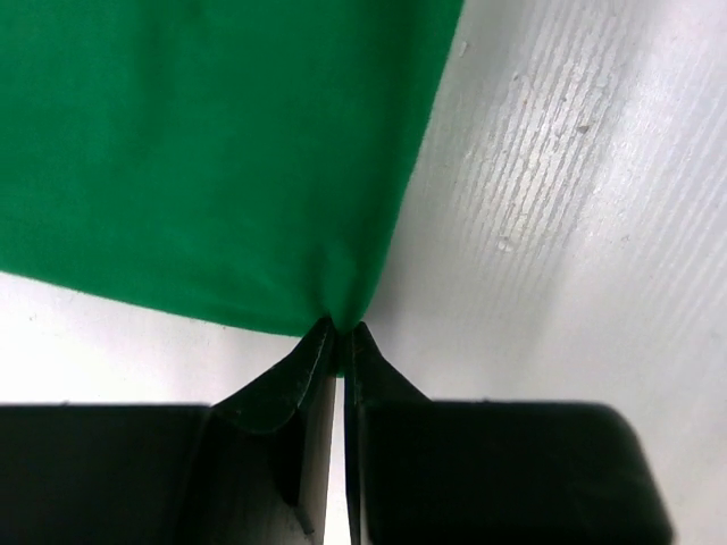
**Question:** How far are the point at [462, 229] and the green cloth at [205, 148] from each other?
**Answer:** about 80 mm

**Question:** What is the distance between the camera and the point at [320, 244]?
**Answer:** about 137 mm

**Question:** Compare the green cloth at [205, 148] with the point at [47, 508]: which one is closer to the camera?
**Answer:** the point at [47, 508]

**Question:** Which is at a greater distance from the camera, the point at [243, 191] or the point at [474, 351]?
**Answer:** the point at [474, 351]

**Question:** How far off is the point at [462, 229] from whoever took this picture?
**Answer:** about 139 mm

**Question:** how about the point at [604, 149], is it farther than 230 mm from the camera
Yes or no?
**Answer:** no

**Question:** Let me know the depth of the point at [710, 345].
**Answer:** about 145 mm

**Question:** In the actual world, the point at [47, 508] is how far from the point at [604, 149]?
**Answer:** about 140 mm

